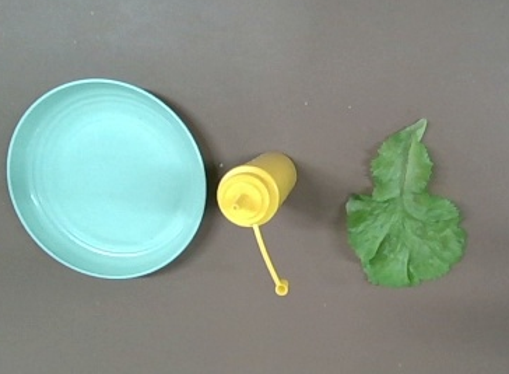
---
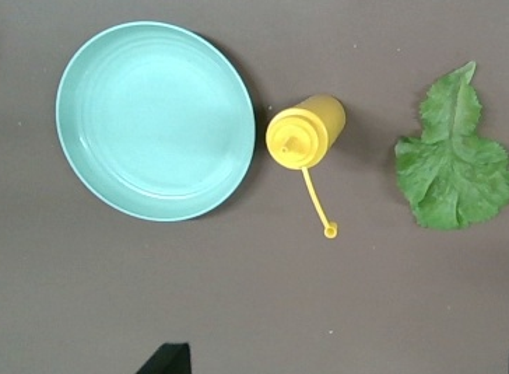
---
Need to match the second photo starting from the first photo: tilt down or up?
down
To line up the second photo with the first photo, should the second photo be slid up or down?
down
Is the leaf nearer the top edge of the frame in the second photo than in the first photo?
yes
